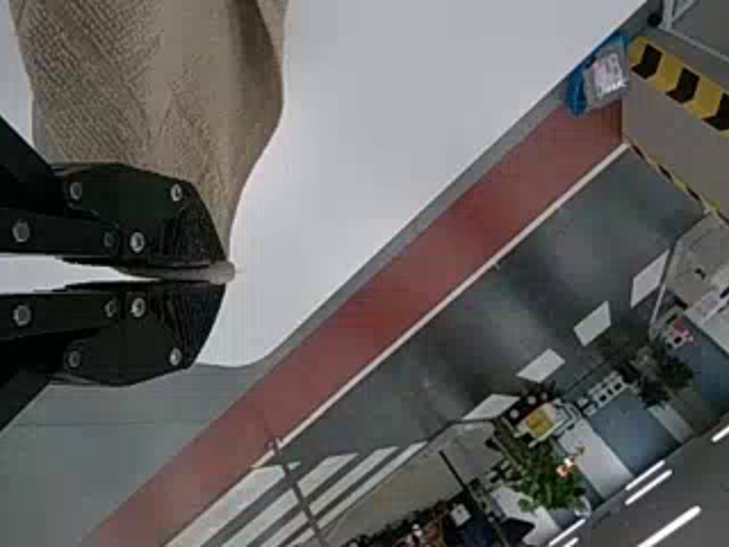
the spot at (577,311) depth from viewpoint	5.54 m
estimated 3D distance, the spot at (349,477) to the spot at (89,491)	3.34 m
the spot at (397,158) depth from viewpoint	0.45 m
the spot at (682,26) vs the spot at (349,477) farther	the spot at (349,477)
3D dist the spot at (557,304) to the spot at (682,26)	3.16 m
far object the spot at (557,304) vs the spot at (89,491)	the spot at (557,304)
